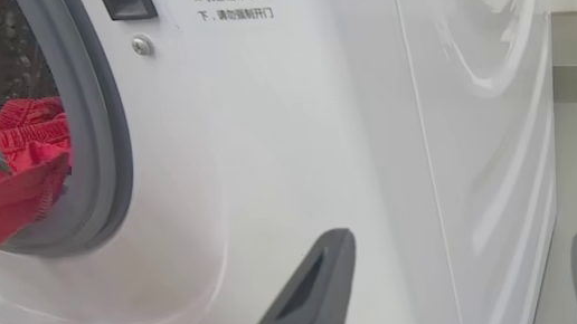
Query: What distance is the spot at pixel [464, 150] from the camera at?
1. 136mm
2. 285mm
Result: 2
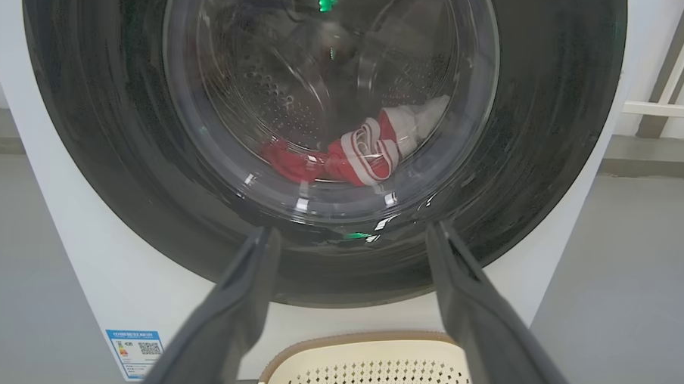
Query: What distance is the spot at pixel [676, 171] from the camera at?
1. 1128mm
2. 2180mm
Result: 1
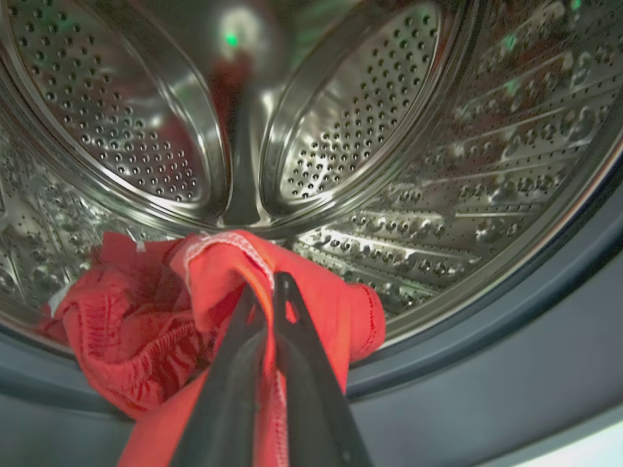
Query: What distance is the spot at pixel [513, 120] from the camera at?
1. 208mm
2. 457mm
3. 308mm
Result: 3
